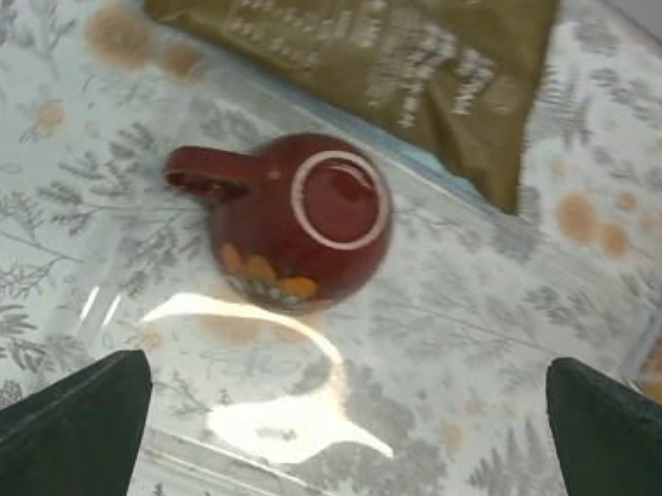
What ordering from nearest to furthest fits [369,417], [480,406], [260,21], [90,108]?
[260,21]
[90,108]
[369,417]
[480,406]

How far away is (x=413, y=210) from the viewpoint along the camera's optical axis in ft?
1.585

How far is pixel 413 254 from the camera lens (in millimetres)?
478

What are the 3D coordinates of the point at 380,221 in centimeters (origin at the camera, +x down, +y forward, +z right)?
(-1.5, 37.9, 2.8)

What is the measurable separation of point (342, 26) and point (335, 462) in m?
0.269

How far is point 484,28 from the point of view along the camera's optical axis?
19.71 inches

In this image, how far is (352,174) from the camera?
379 mm

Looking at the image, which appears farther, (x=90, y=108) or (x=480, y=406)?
(x=480, y=406)

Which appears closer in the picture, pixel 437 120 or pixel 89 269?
pixel 89 269

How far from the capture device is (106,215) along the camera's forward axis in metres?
0.408

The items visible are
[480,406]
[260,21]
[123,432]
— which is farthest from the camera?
[480,406]

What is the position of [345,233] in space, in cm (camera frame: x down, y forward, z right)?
(-0.8, 37.1, 0.8)

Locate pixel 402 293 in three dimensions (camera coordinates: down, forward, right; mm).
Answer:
(32, 471, 50)

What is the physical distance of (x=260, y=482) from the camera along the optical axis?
0.415 metres

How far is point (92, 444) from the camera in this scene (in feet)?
0.389

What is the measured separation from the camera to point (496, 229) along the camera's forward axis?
50.7cm

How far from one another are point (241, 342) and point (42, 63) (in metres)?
0.203

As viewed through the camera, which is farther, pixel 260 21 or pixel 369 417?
pixel 369 417

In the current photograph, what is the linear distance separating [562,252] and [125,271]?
0.326 m

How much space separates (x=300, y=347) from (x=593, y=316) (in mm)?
245

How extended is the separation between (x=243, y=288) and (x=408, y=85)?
16.6cm

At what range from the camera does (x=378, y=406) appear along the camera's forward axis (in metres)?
0.451

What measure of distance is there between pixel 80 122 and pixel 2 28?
0.220 feet
